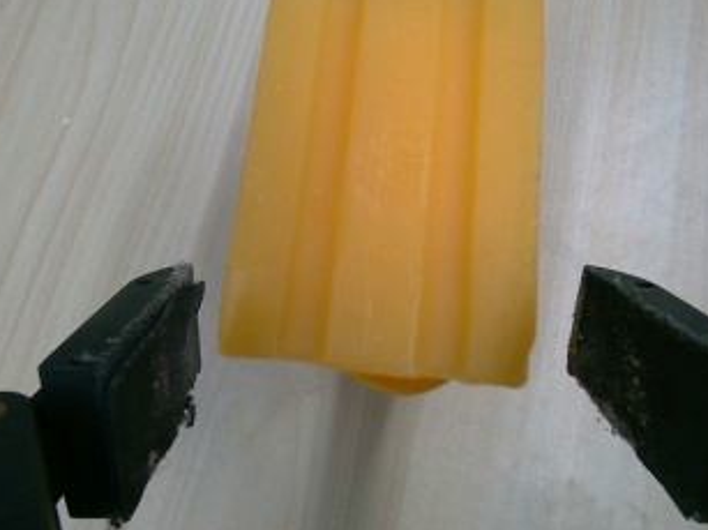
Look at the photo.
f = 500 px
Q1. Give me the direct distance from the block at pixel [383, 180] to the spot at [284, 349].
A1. 1.7 in

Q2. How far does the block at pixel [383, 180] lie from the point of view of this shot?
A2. 4.5 in

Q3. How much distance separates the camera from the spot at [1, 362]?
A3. 8.0 in

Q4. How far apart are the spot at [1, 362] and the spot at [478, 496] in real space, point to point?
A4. 7.8 in

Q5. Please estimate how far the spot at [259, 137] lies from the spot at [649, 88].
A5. 7.0 in

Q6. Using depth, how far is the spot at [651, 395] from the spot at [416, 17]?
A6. 3.9 in

